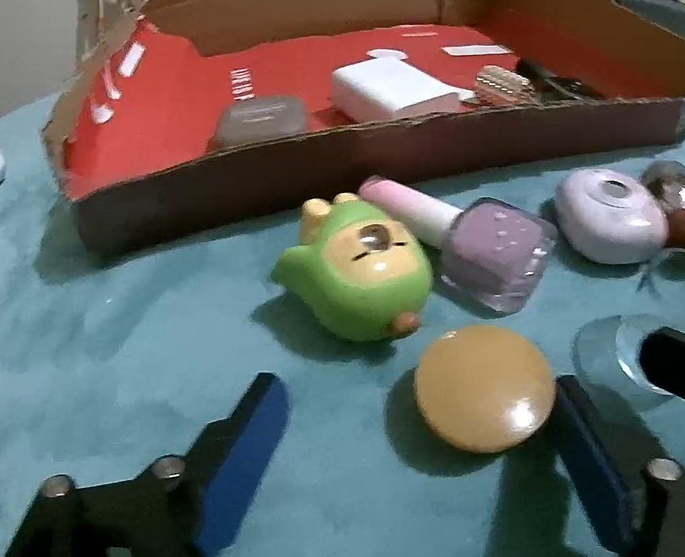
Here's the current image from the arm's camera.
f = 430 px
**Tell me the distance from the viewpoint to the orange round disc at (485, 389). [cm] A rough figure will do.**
Estimated at 10 cm.

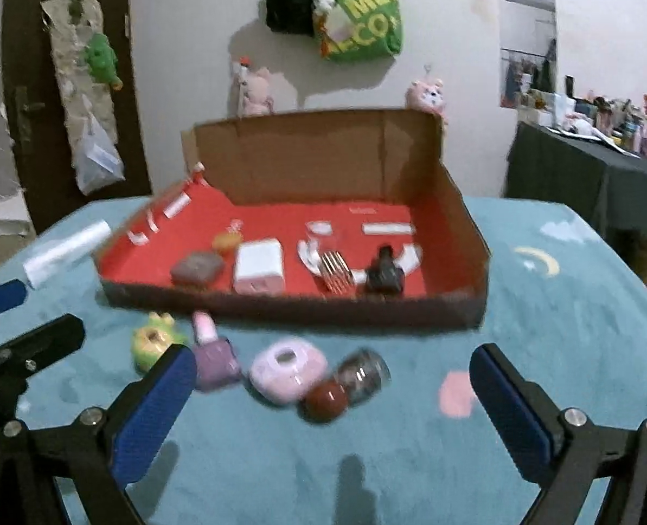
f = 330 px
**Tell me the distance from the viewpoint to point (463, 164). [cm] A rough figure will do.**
Estimated at 134 cm.

